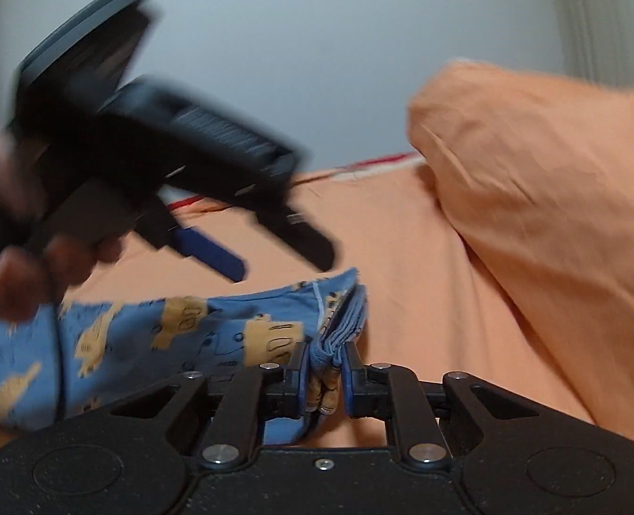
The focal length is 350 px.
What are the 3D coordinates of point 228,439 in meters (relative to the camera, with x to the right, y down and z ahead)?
(-0.017, 0.035, 0.060)

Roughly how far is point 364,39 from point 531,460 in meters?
1.707

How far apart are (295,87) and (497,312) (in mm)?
1468

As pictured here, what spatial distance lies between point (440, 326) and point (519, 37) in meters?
2.102

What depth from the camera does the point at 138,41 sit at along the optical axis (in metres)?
0.129

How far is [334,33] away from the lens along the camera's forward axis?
1.357 metres

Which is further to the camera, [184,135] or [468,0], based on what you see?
[468,0]

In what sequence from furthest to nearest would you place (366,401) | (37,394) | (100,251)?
(37,394)
(100,251)
(366,401)

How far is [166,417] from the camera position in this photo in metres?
0.065

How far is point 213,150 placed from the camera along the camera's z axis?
4.49 inches

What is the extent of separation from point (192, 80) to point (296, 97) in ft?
1.533

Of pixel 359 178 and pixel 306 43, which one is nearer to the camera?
pixel 359 178

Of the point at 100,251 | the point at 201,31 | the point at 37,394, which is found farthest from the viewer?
the point at 201,31

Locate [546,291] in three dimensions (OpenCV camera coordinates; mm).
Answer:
(145, 20, 188)

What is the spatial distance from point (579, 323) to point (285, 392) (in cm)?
16.8

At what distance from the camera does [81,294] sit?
382 millimetres

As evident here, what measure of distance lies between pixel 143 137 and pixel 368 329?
0.587 feet

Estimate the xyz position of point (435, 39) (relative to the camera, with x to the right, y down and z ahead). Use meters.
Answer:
(0.576, -1.085, 1.434)

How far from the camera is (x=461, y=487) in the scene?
0.045 metres

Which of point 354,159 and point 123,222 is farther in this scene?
point 354,159

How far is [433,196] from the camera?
451mm

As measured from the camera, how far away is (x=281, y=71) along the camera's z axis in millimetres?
1389

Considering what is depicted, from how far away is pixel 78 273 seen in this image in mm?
130
